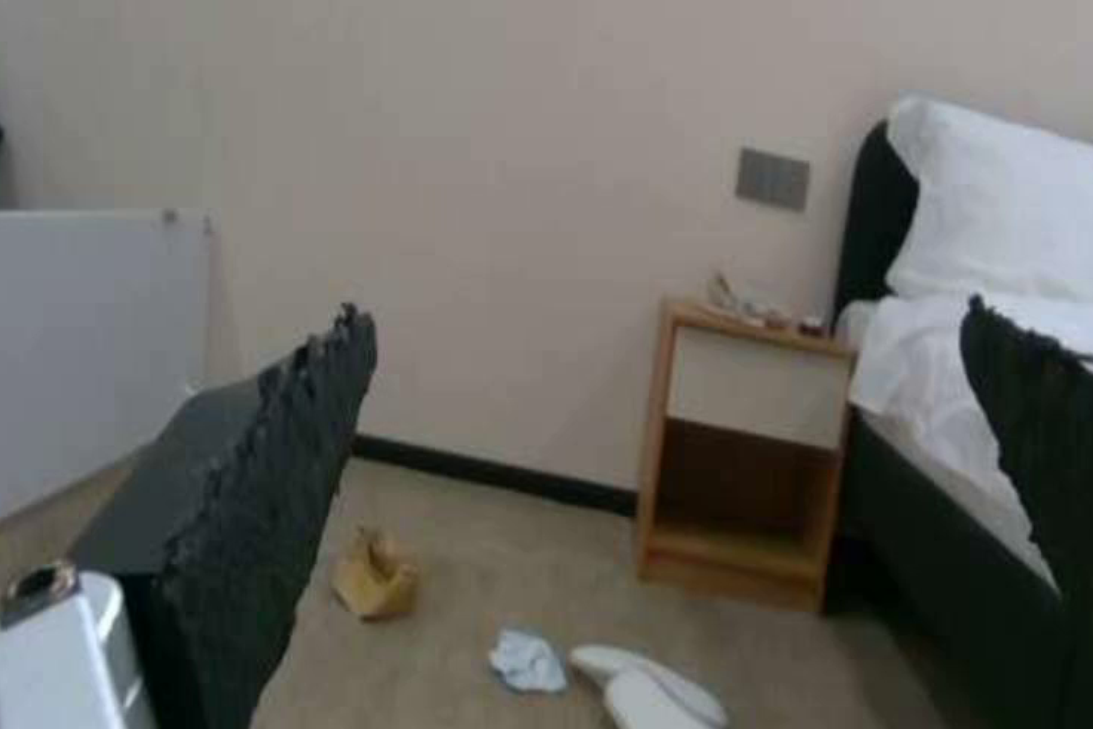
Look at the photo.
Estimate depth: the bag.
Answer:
125 cm.
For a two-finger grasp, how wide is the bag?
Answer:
14 cm.
